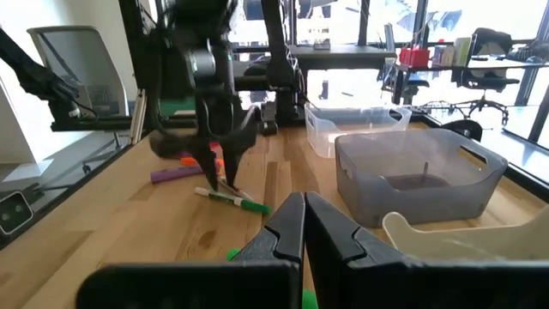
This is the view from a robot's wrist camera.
**Question:** Suppose the purple marker @ column 160, row 176 gets towed away from the green marker @ column 256, row 207. Which side of the purple marker @ column 160, row 176 is at the back, right or left?
**Answer:** right

**Question:** I want a half-size crop that includes the purple marker @ column 160, row 176. Which half do I discard, left or right?
**Answer:** right

